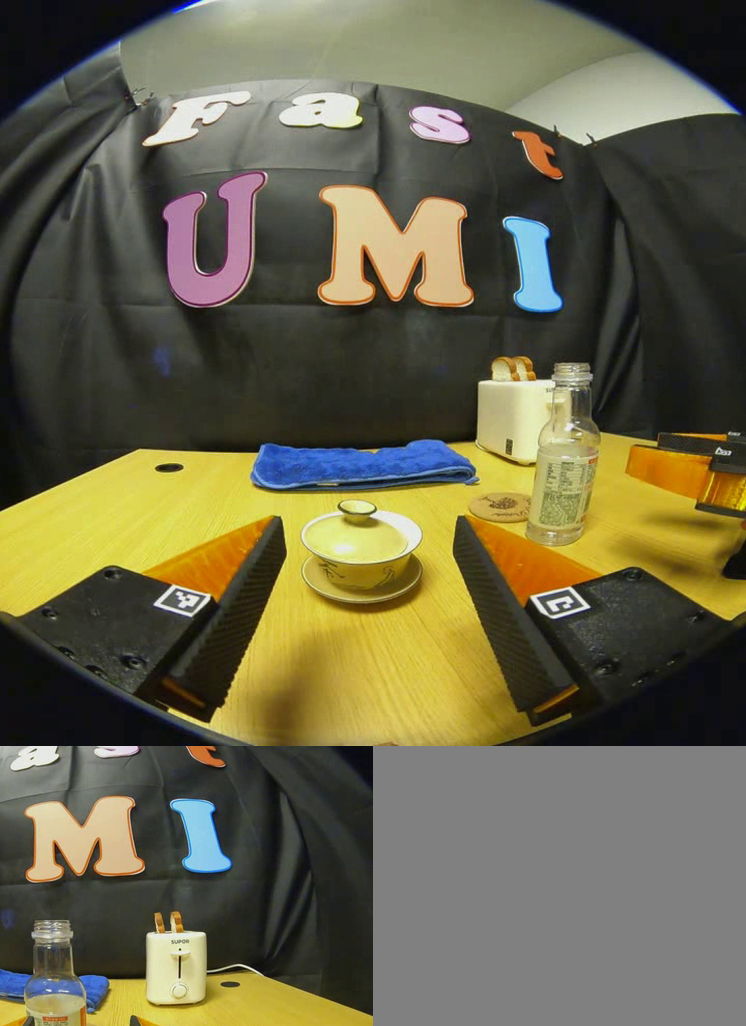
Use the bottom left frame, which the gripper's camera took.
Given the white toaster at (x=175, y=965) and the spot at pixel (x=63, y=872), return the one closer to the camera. Of the white toaster at (x=175, y=965) and the spot at pixel (x=63, y=872), the one in front from the camera's view is the white toaster at (x=175, y=965).
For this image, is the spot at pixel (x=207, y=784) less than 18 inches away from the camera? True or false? false
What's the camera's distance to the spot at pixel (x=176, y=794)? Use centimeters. The spot at pixel (x=176, y=794) lies at roughly 75 centimeters from the camera.
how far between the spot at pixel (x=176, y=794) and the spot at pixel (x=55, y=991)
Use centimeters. Going straight from the spot at pixel (x=176, y=794) to the spot at pixel (x=55, y=991) covers 78 centimeters.
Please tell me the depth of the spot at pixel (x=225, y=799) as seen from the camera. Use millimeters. The distance from the camera to the spot at pixel (x=225, y=799) is 782 millimeters.
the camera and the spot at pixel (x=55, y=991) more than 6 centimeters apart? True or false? true
